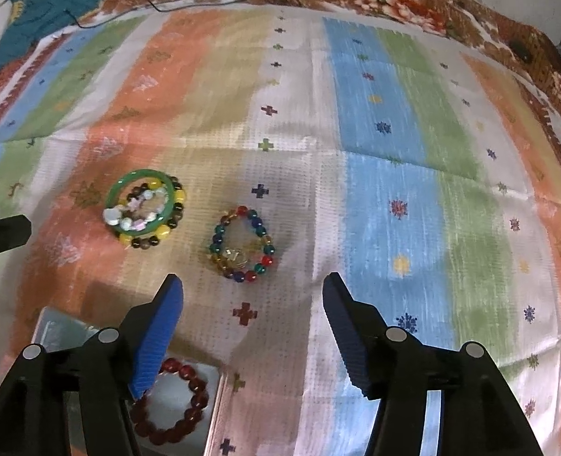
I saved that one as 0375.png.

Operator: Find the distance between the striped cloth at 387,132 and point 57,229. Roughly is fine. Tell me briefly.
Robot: Straight-line distance, the striped cloth at 387,132 to point 57,229: 40 centimeters.
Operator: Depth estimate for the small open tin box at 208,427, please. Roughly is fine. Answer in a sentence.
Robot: The camera sees the small open tin box at 208,427 at a depth of 17 centimeters.
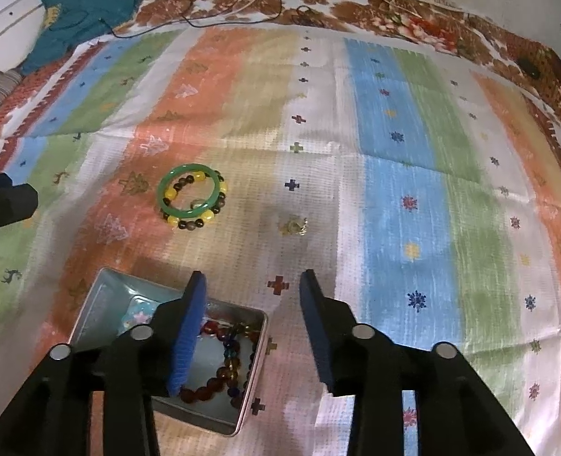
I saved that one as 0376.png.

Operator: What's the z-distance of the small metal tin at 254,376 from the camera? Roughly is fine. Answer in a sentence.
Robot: The estimated depth of the small metal tin at 254,376 from the camera is 17 centimeters.
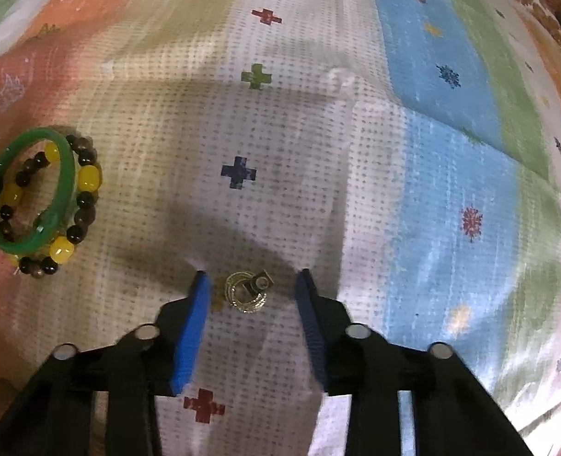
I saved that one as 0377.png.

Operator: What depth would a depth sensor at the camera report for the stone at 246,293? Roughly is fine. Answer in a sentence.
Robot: From the lens, the stone at 246,293 is about 12 centimeters away.
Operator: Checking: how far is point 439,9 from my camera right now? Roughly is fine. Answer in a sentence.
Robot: As far as I can tell, point 439,9 is 19 centimeters from the camera.
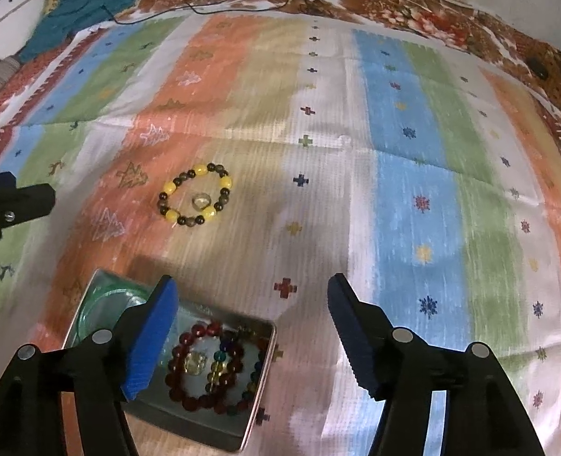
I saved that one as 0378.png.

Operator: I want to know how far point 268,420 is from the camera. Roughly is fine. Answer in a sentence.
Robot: Measured from the camera, point 268,420 is 19 centimeters away.
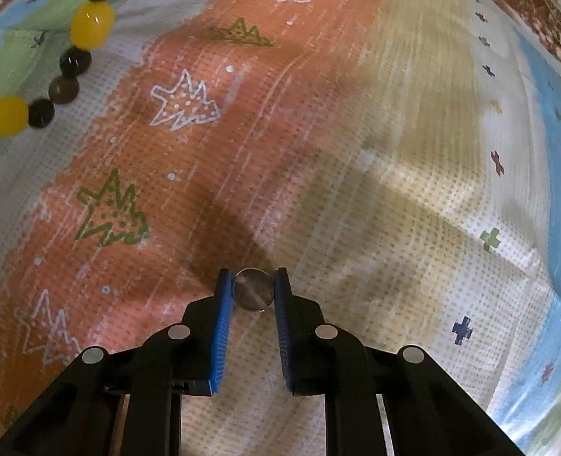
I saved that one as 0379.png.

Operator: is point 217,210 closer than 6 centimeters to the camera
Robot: no
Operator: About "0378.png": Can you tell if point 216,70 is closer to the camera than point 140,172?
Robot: no
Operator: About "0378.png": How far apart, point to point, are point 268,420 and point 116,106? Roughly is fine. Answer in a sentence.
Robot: The direct distance between point 268,420 and point 116,106 works out to 44 centimeters.
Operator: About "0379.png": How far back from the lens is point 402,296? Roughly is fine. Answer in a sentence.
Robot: Point 402,296 appears at a camera distance of 13 centimeters.
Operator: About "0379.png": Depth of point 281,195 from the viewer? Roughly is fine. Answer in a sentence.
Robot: The range from the camera to point 281,195 is 13 centimeters.
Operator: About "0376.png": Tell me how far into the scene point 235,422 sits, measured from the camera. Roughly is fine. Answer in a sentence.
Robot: In camera coordinates, point 235,422 has a depth of 19 centimeters.
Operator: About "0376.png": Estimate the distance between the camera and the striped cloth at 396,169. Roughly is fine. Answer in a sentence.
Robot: The camera sees the striped cloth at 396,169 at a depth of 33 centimeters.
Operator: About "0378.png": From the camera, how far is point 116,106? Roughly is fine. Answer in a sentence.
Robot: The z-distance from the camera to point 116,106 is 35 centimeters.
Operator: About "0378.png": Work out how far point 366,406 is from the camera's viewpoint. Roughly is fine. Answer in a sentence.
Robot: The camera is separated from point 366,406 by 19 centimeters.
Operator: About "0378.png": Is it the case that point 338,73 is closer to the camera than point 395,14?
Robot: yes
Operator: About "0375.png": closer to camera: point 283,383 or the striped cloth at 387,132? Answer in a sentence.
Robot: Between point 283,383 and the striped cloth at 387,132, the lens is nearest to point 283,383.
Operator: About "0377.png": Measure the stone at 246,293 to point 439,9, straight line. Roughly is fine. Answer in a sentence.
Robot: The stone at 246,293 and point 439,9 sit about 31 centimeters from each other.
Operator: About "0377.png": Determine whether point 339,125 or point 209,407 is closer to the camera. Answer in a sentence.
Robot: Of the two, point 339,125 and point 209,407, the one nearest the camera is point 209,407.
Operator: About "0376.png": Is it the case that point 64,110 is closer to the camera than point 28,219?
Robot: no
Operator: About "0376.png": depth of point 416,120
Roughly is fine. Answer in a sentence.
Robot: The distance from the camera to point 416,120 is 39 centimeters.
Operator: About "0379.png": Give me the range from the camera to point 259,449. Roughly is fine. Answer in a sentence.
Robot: Point 259,449 is at a depth of 11 centimeters.
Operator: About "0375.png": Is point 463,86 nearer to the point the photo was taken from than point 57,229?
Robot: no
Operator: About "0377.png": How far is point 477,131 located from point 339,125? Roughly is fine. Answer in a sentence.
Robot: A straight line from point 477,131 to point 339,125 would be 12 centimeters long.
